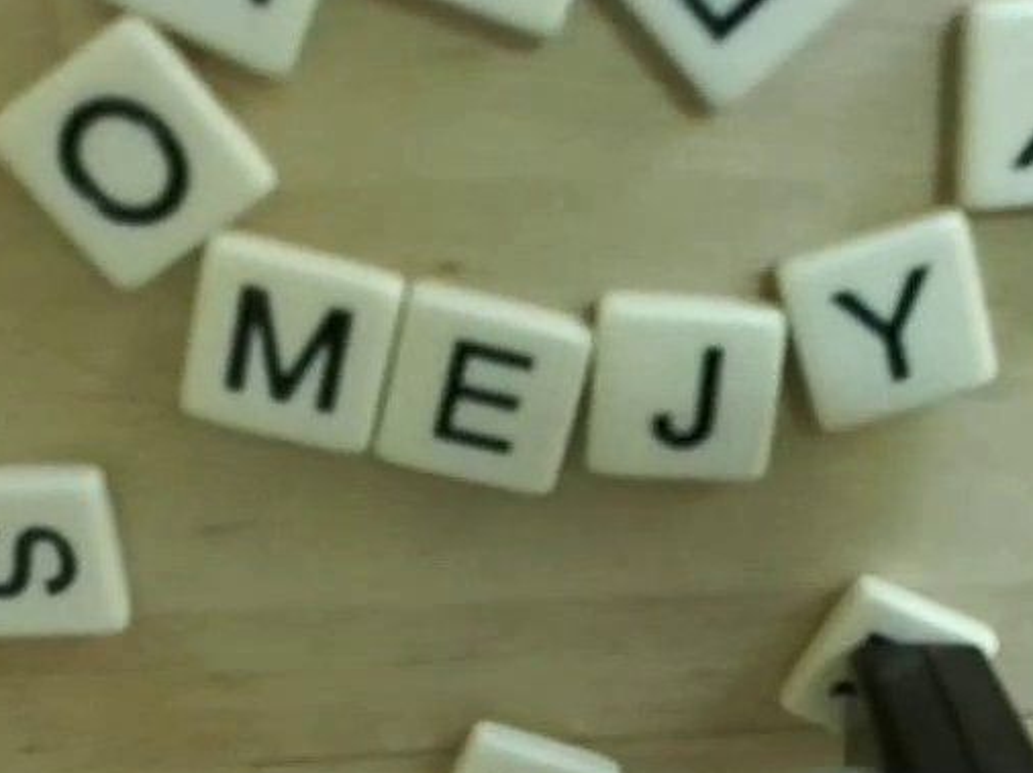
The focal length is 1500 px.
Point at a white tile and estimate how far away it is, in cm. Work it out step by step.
Location: (115, 141)
Edge pixels: (55, 220), (207, 90)
Apparent size = √((207 - 55)² + (220 - 90)²) = 200 px
Physical size ≈ 1.9 cm
Distance from the camera = focal length × physical size / apparent size = 1500 × 1.9 / 200 = 14.2 cm
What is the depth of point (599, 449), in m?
0.153
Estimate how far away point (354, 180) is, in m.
0.141
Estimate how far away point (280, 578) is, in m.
0.163
